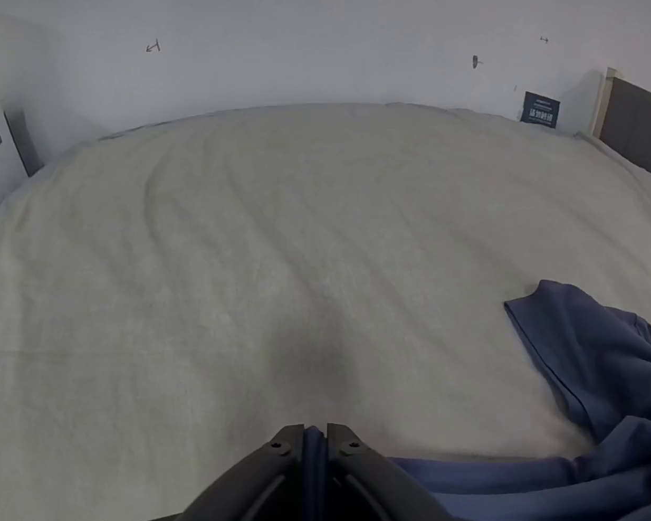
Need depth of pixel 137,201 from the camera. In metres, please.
0.346

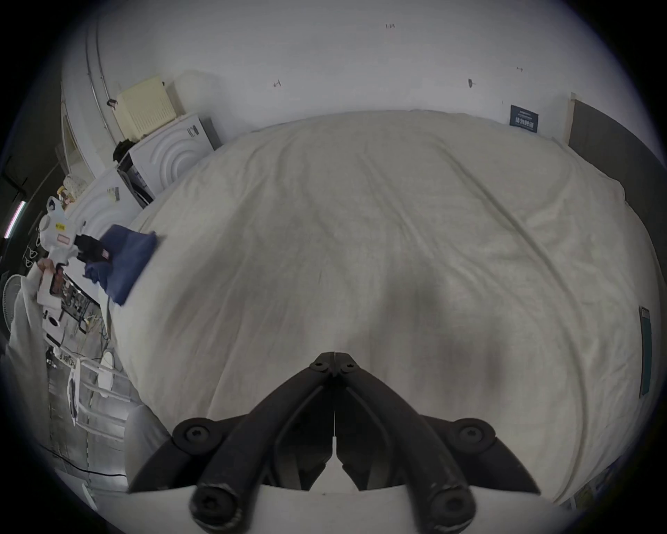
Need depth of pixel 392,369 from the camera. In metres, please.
0.130

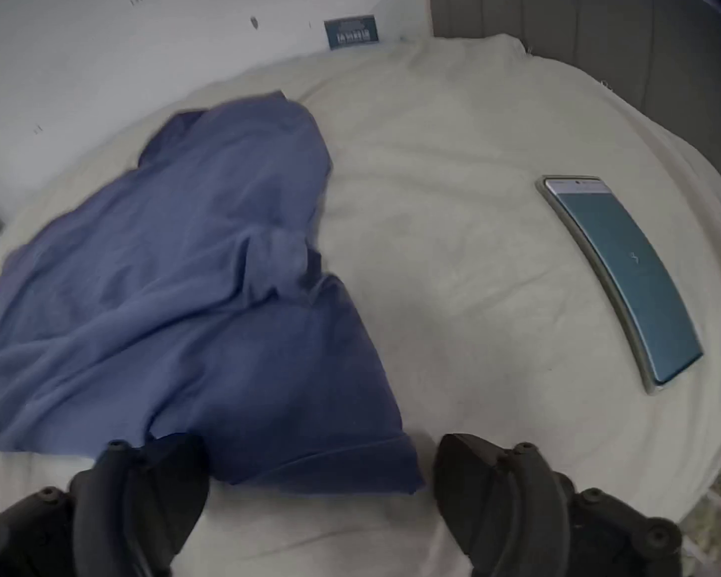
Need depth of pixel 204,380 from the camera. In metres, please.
0.155

